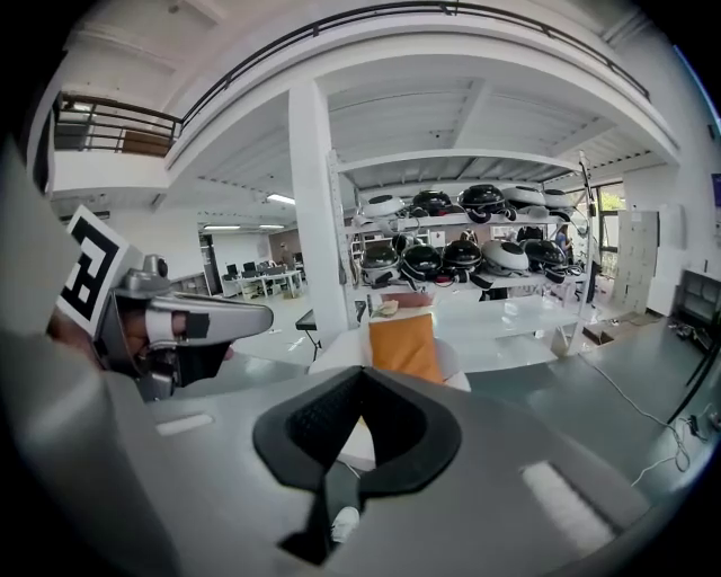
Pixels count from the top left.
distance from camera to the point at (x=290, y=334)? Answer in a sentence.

The depth of the point at (x=290, y=334) is 268.7 centimeters.

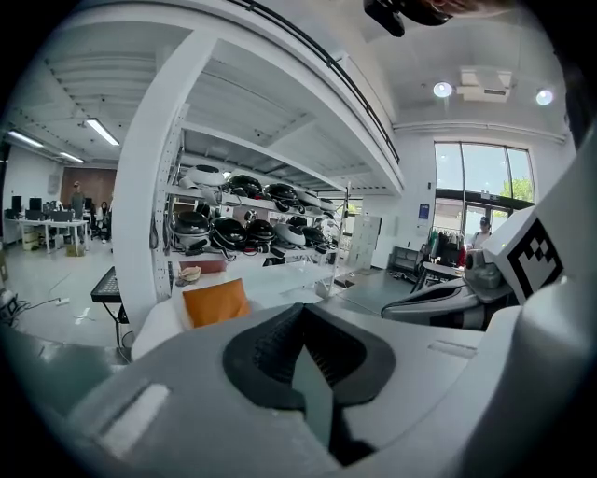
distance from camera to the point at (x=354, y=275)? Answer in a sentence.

The depth of the point at (x=354, y=275) is 321.9 centimeters.

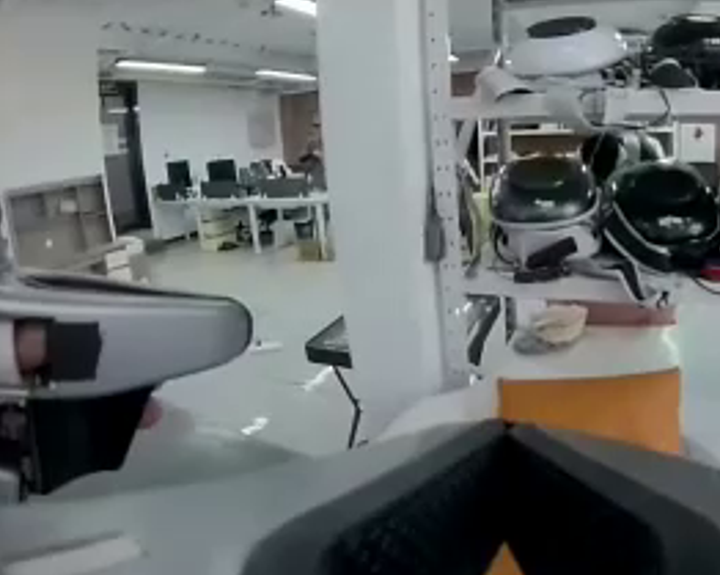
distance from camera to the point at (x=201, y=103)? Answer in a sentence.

The depth of the point at (x=201, y=103) is 528.6 centimeters.

